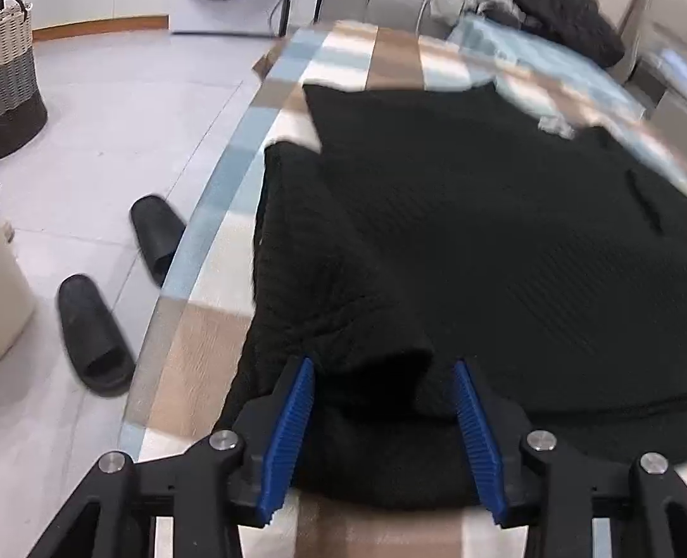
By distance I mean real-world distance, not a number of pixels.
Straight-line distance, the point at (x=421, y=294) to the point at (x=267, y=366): 0.091 m.
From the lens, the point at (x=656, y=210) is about 0.321 m away.
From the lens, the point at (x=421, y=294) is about 0.194 m away.
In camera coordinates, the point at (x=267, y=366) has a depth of 0.136 m.
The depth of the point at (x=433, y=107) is 0.350 m.
